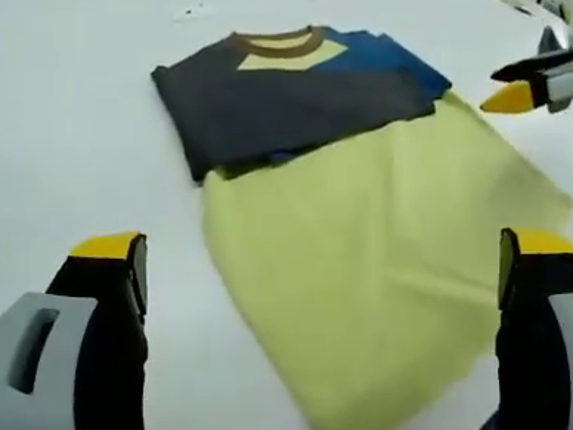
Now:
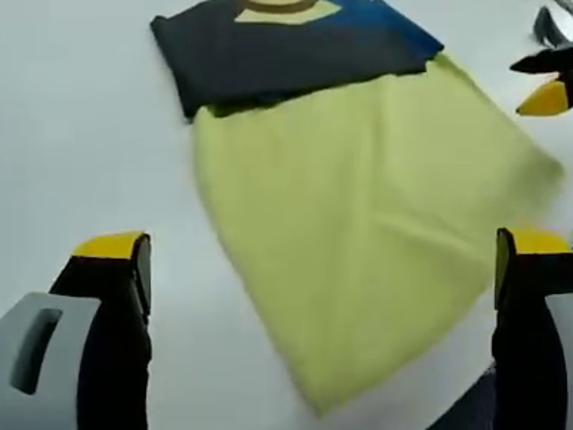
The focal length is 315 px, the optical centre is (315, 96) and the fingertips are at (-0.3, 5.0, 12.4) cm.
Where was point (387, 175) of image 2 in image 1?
[399, 228]
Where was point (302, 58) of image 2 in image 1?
[308, 109]
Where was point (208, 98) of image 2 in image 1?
[217, 160]
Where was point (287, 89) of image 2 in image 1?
[295, 145]
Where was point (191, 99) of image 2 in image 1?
[198, 161]
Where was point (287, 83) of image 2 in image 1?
[295, 138]
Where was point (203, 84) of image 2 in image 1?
[210, 144]
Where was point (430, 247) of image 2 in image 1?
[444, 300]
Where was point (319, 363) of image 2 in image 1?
[337, 414]
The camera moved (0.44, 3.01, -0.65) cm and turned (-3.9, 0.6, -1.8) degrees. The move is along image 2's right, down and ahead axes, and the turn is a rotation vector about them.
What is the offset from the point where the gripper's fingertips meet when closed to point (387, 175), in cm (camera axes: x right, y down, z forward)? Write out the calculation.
In image 1: (399, 228)
Lens distortion: too large to triangulate
Depth by eye ≈ 24.9 cm
Right of the camera ≈ 5.9 cm
Down from the camera ≈ 6.5 cm
Offset = (right, down, depth) - fingertips = (5.9, 6.5, 24.9) - (-0.3, 5.0, 12.4) = (6.2, 1.5, 12.5) cm
Would the fingertips close on that exact spot? no
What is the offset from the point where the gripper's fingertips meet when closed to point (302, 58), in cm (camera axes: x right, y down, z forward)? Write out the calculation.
In image 1: (308, 109)
Lens distortion: small
With the camera's turn undone = (308, 109) rotated by (3.9, -0.6, 1.8) degrees = (305, 87)
Shift in y = 87 - 58 = 29 px
Pixels from centre = 87 - 96 = -9 px
Depth = (focal length * move down - pixels from centre * move ahead) / shift = (315 * 3.01 - (-9) * (-0.65)) / 29 = (948.15 - 5.85) / 29 = 942.3 / 29 = 32.5 cm
Right of the camera = (x - centre x) * depth / focal length = (302 - 315) * 32.5 / 315 = -1.3 cm
Down from the camera = (y - centre y) * depth / focal length = (58 - 96) * 32.5 / 315 = -3.9 cm
Offset = (right, down, depth) - fingertips = (-1.3, -3.9, 32.5) - (-0.3, 5.0, 12.4) = (-1.0, -8.9, 20.1) cm
Would the fingertips close on that exact spot? no
